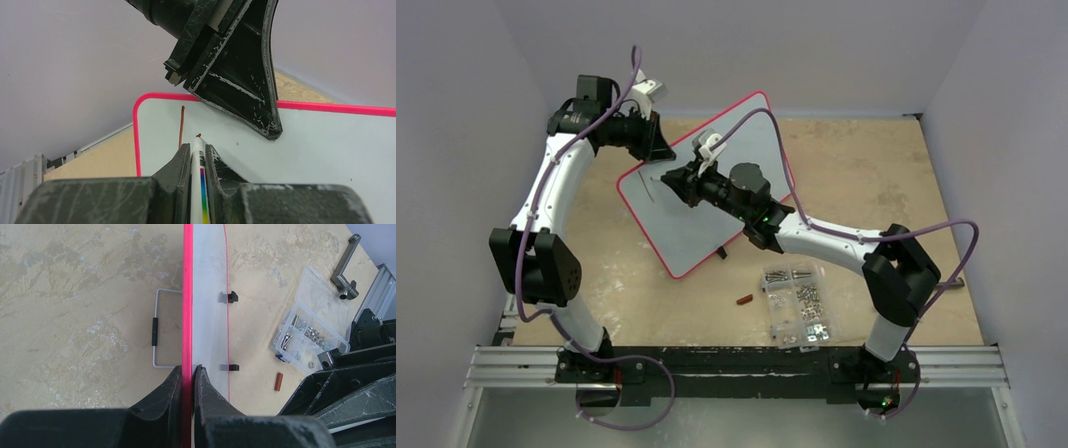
What's the depth to pixel [213, 36]? Report lengths in centimetres.

12.9 centimeters

Checking: how far is pixel [19, 10] from my camera right now? Report lengths in centimetres.

37.2 centimeters

Which is nearer to us in this shot, the marker seen at [198, 161] or pixel [263, 106]?

the marker seen at [198, 161]

Verify: pixel [273, 11] has smaller depth from the camera than pixel [45, 135].

yes

Judge whether pixel [70, 146] lies more than 40 centimeters away from the camera.

yes

Between the marker seen at [198, 161] and pixel [263, 106], how far is it? Report lengths in centimetres.

6.8 centimeters

